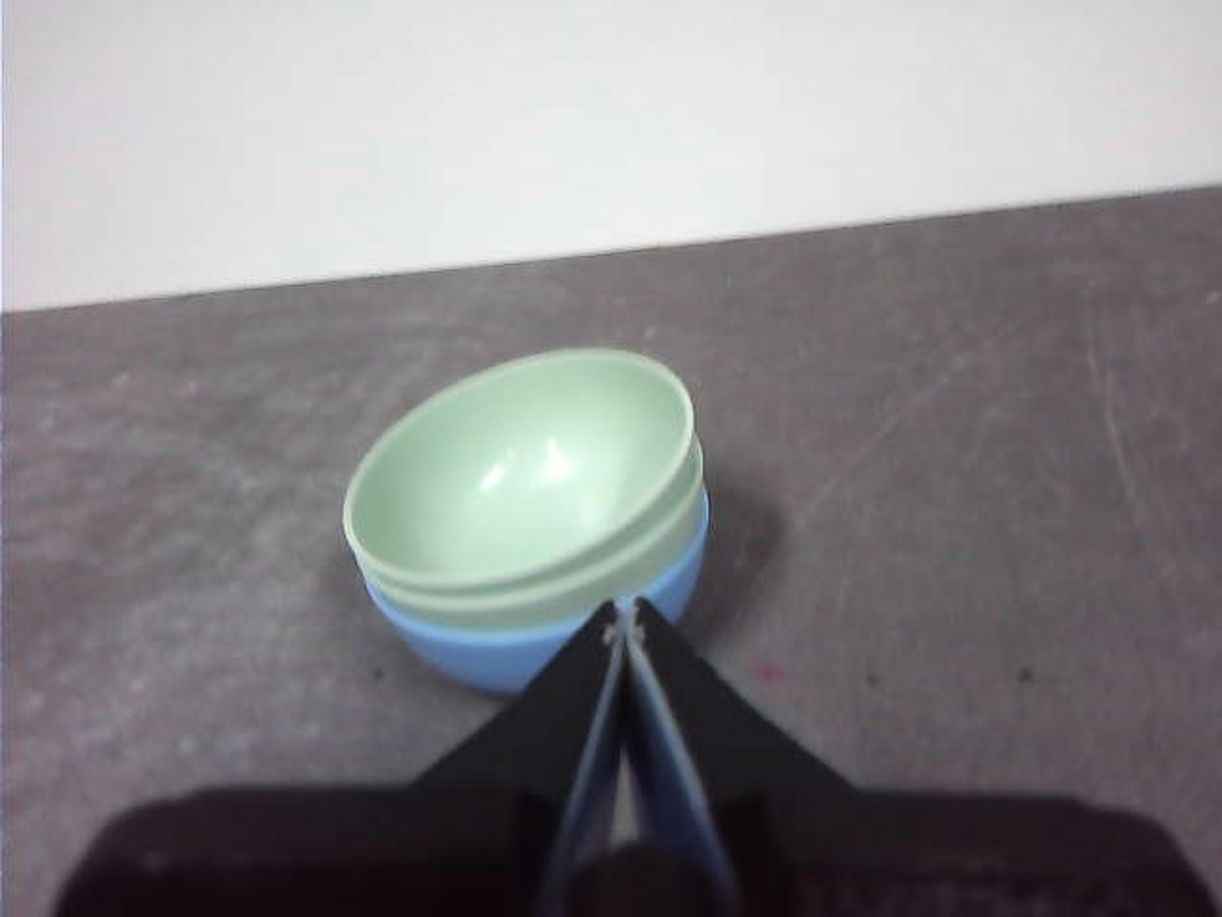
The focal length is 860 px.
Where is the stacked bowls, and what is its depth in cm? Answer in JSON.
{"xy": [526, 518], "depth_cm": 39.3}
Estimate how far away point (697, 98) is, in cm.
69.7
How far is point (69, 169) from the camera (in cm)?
78.7
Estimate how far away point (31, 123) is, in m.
0.768
